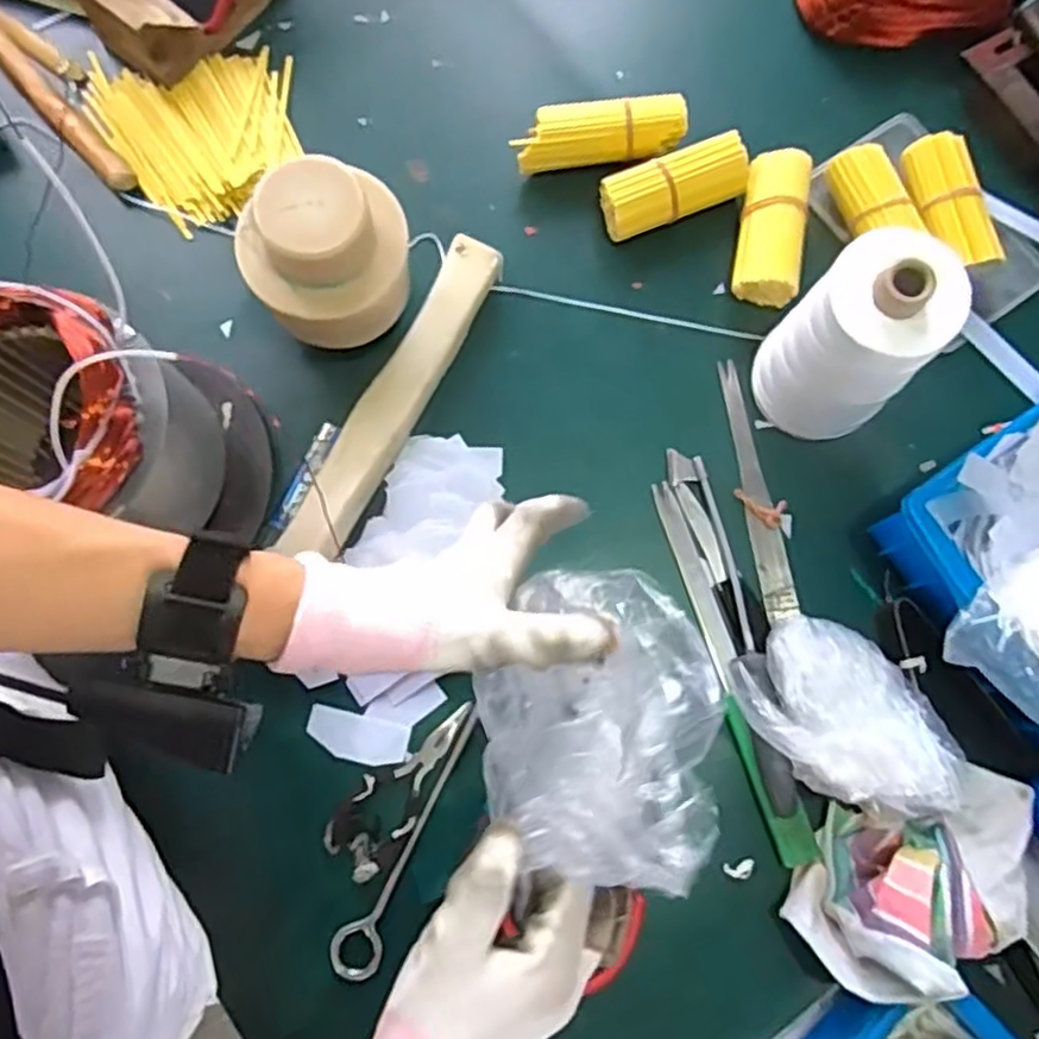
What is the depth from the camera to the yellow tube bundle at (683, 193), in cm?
62.1
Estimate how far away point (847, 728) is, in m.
0.489
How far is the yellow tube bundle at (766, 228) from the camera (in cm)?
61.1
